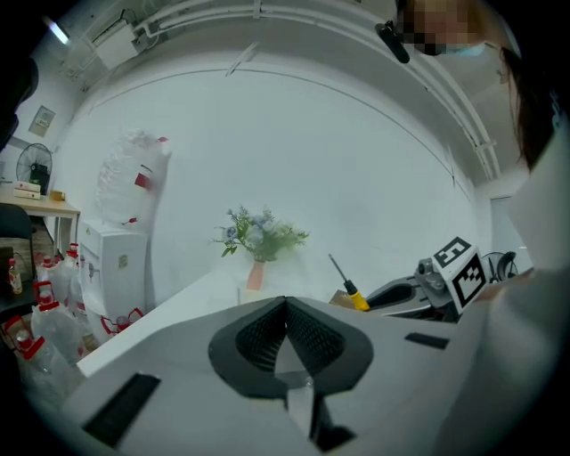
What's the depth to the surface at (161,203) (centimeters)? 58.9 cm.
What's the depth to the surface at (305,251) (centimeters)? It's about 66.3 cm away.
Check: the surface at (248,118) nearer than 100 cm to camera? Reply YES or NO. YES.
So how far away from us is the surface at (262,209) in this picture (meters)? Depth: 0.649 m.
